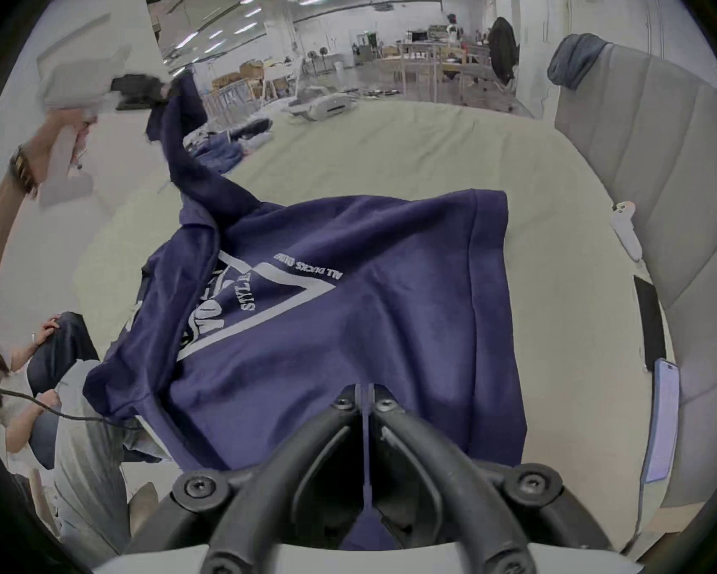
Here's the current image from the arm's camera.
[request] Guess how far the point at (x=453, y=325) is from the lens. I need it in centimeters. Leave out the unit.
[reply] 20.8
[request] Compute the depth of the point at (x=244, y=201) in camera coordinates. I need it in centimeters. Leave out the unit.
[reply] 33.3
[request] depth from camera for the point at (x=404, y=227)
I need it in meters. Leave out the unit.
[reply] 0.258
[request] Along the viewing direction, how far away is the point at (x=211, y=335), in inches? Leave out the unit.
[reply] 9.8
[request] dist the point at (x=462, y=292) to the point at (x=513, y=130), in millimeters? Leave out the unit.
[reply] 626
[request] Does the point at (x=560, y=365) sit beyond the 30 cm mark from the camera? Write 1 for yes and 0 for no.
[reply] 0
